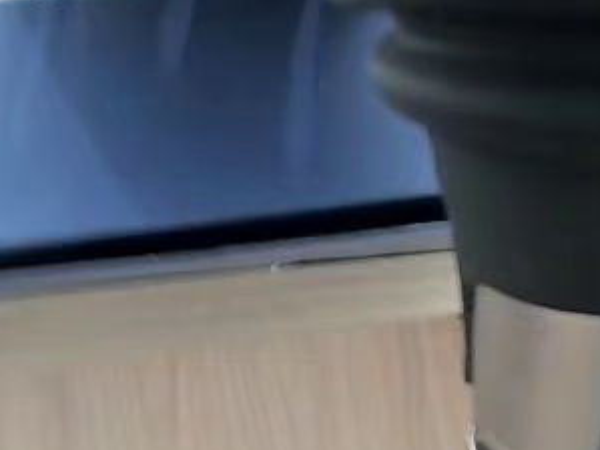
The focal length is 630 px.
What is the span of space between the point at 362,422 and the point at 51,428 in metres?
0.18

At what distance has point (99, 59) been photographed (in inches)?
3.85

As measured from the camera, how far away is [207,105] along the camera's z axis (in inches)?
4.11

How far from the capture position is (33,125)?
9.4 centimetres

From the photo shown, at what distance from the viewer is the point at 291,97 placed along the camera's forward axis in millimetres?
108

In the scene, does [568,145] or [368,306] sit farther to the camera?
[368,306]

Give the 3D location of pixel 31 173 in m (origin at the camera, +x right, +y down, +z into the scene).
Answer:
(-0.042, -0.008, 0.094)

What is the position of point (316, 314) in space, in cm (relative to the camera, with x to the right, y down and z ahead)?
(0.3, 1.6, 11.5)

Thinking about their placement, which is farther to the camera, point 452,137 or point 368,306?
point 368,306

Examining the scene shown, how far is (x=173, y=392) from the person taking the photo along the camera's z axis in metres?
0.34

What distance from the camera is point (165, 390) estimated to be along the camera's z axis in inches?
13.47

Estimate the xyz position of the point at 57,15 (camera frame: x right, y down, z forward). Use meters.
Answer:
(-0.039, -0.033, 0.096)

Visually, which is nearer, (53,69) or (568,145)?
(568,145)

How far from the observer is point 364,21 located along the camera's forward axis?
0.366ft

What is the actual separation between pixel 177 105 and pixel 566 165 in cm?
6.4

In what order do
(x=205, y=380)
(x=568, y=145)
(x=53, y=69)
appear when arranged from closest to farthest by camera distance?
(x=568, y=145) → (x=53, y=69) → (x=205, y=380)

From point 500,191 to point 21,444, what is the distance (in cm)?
33.2

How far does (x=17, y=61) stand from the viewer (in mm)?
93

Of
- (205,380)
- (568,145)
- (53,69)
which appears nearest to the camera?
(568,145)

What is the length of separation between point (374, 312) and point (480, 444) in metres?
0.04

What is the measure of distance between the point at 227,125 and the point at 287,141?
1.1 cm

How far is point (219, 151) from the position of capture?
10.4 centimetres
